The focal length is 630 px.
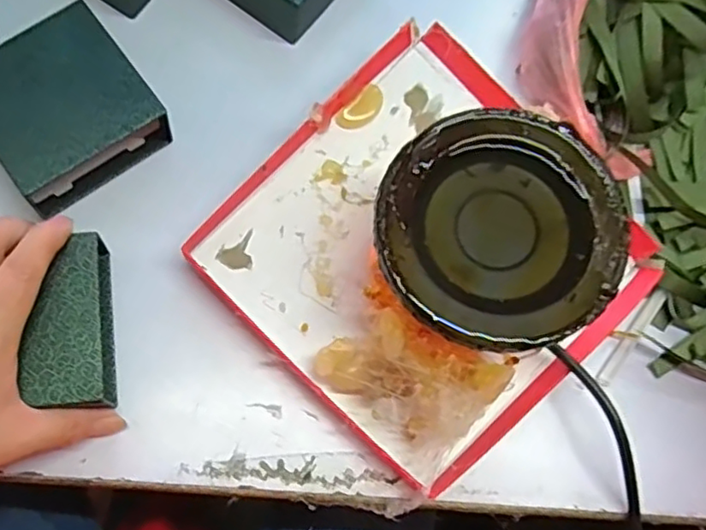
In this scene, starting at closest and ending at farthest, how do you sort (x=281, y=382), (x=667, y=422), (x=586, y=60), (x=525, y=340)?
(x=525, y=340) → (x=281, y=382) → (x=667, y=422) → (x=586, y=60)

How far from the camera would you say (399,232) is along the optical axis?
30.6cm

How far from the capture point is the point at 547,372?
1.224 ft

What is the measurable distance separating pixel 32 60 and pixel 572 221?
0.303 metres

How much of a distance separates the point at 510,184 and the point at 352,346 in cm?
11.2

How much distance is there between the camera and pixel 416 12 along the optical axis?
1.542 ft

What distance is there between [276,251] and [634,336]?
0.211 meters

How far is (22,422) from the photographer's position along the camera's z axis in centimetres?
27.6

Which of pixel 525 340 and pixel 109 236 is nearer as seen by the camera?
pixel 525 340

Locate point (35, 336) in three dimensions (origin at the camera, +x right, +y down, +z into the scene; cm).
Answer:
(-16.2, 3.6, 29.6)

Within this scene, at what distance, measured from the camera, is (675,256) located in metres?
0.409

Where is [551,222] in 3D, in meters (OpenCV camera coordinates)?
(0.091, -0.018, 0.326)

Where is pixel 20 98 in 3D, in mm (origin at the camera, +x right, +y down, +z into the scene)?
(-190, -94, 343)

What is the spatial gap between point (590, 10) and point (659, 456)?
265 mm

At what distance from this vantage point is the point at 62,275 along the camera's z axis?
310 millimetres

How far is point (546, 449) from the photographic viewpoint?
372 millimetres

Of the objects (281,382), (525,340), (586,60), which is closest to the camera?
(525,340)

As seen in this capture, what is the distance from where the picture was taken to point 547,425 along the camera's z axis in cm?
37.7

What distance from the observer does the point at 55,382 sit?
0.292 metres

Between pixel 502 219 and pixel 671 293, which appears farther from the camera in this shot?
pixel 671 293

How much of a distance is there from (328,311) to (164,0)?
0.763 feet

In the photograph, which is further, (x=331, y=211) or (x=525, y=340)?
(x=331, y=211)

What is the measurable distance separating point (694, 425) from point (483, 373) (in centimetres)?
13.7
